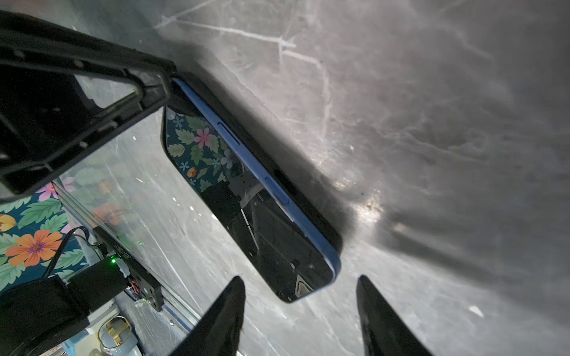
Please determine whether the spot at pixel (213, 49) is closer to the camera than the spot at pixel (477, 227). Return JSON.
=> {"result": false}
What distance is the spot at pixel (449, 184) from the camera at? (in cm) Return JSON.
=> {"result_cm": 8.2}
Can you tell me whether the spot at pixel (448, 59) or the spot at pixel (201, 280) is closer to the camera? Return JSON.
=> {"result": "spot at pixel (448, 59)"}
